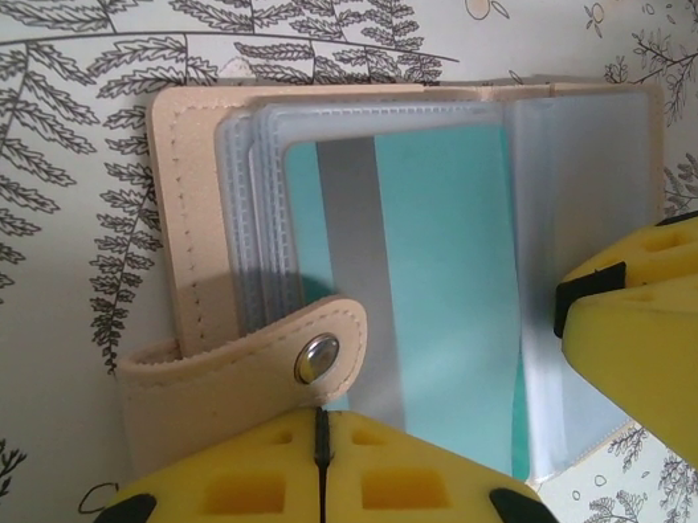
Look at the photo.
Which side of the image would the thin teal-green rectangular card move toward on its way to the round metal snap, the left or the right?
Left.
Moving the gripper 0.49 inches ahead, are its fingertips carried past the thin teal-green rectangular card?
No.
